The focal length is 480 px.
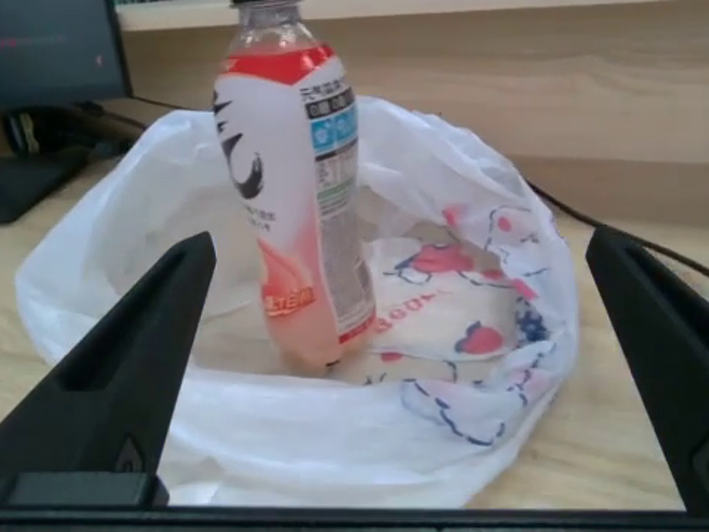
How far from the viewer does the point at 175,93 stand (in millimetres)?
618

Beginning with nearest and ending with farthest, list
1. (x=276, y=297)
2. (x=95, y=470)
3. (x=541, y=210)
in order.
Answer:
(x=95, y=470) → (x=276, y=297) → (x=541, y=210)

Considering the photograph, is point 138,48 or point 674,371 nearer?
point 674,371

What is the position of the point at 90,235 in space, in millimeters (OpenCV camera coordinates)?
(-127, -15, 236)

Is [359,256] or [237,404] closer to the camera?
[237,404]

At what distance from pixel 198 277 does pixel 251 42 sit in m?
0.13

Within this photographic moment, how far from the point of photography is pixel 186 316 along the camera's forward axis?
10.2cm

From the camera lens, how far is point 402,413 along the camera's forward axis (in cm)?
22.2

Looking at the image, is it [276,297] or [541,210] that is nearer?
[276,297]

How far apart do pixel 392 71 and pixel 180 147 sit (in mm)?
289

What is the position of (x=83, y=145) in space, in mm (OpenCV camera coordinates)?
(-376, -168, 678)

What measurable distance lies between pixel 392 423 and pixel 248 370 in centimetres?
11.1

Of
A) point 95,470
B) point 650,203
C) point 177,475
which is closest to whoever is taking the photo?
point 95,470

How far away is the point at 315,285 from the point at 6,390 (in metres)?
0.22

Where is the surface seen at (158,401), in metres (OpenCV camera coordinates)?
(-0.036, 0.025, 0.089)

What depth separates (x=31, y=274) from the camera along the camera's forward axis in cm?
23.1

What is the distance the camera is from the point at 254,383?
0.786 ft

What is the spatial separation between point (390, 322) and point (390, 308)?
16mm

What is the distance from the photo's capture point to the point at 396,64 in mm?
504

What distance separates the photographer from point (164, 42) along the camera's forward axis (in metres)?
0.57

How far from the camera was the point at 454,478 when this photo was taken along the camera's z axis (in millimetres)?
200

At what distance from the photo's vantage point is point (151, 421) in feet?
0.28

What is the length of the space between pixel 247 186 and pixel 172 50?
1.483 feet
